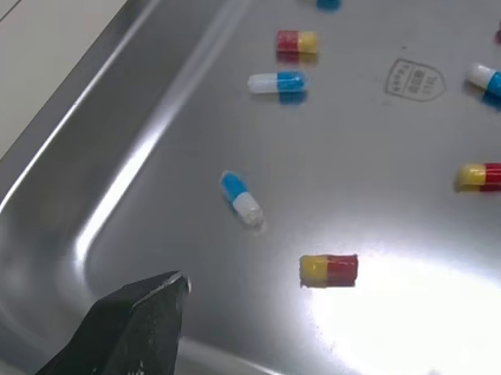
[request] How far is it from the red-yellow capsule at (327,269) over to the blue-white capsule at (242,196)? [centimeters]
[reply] Best guess: 3.8 cm.
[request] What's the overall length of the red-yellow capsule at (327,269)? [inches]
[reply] It's 0.7 in long.
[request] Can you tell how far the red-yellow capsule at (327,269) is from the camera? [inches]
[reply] Depth: 5.7 in.
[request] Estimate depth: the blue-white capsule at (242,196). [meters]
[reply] It's about 0.156 m away.
